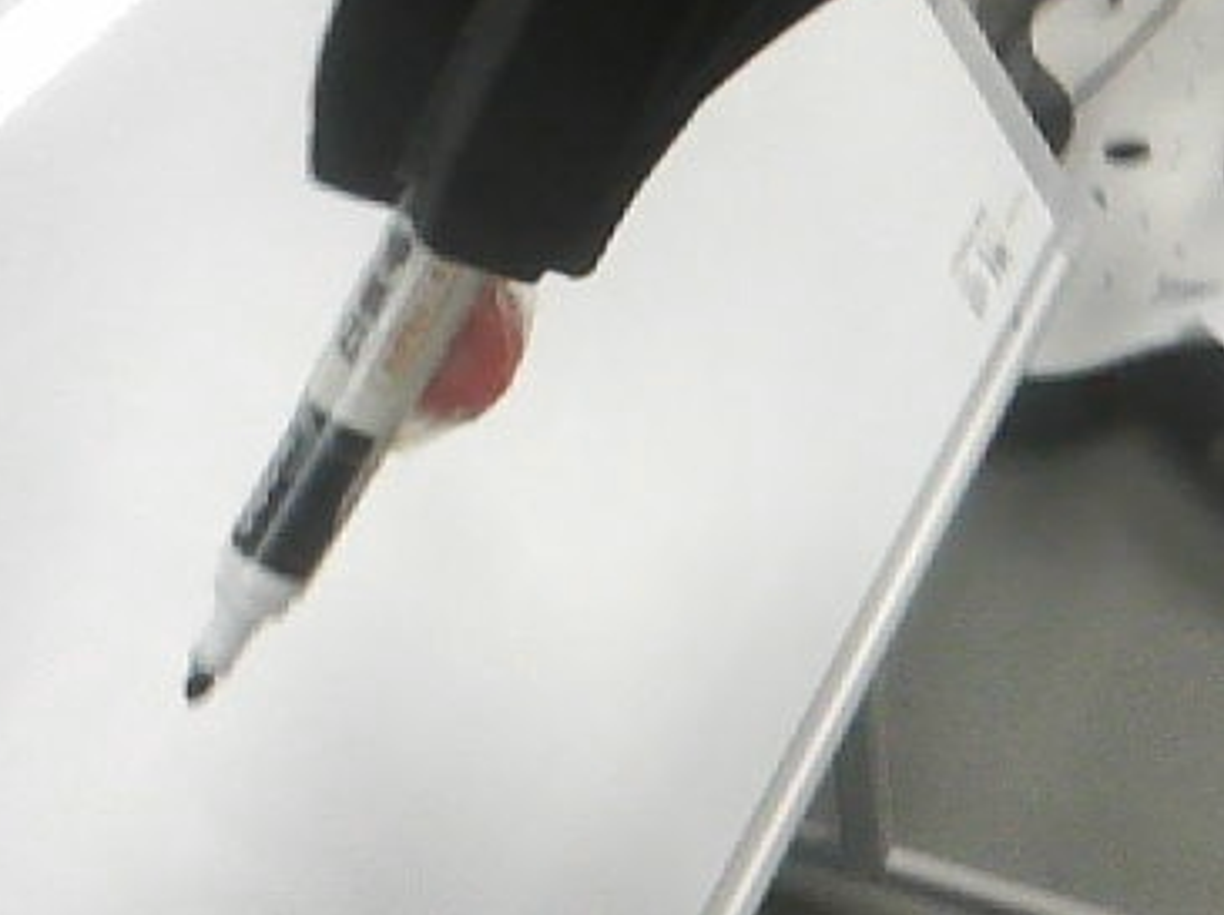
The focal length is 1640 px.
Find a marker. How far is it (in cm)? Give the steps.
Position in the image: (410, 306)
Edge pixels: (280, 449), (363, 492)
Apparent span = √((363 − 280)² + (492 − 449)²) = 93 px
Real span ≈ 1.3 cm
Distance from the camera = focal length × real span / apparent span = 1640 × 1.3 / 93 = 22.9 cm
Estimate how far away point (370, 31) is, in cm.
21.4
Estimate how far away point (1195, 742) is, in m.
1.539
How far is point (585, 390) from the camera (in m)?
0.508
